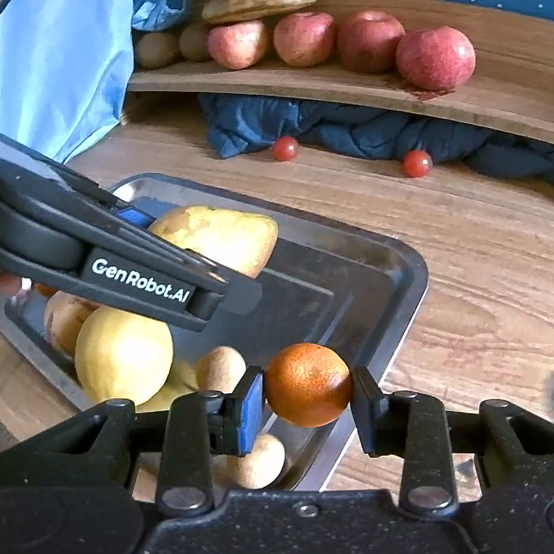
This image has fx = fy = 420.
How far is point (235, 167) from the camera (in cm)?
39.6
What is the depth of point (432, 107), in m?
0.32
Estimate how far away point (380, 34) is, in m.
0.33
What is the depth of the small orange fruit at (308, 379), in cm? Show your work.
Physical span ~ 2.8 cm
Edges: (308, 343), (308, 427)
Span in pixels = 427 - 343 = 84 px
Depth = focal length * physical span / span in pixels = 420 * 2.8 / 84 = 14.0 cm
